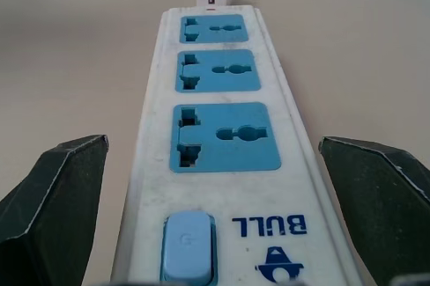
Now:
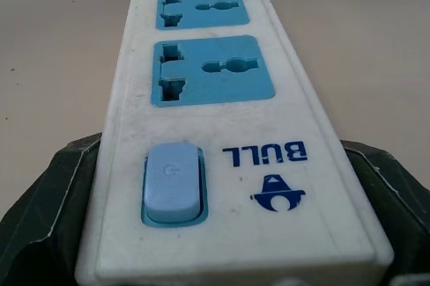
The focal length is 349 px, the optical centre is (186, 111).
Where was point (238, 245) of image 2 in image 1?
out of view
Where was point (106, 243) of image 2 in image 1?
out of view
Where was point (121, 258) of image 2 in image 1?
out of view
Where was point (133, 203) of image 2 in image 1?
moved
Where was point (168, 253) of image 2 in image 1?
out of view
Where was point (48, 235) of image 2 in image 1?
on the gripper
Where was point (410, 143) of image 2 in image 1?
hidden
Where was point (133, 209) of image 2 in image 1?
moved
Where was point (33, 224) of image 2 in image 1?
on the gripper
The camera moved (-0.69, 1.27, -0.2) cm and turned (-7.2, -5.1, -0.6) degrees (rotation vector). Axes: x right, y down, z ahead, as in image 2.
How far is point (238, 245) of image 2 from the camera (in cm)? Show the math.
Same point in image 1: out of view, so can't triangulate
Depth: about 6.1 cm
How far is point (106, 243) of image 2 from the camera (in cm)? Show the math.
Same point in image 1: out of view, so can't triangulate
Depth: about 6.2 cm
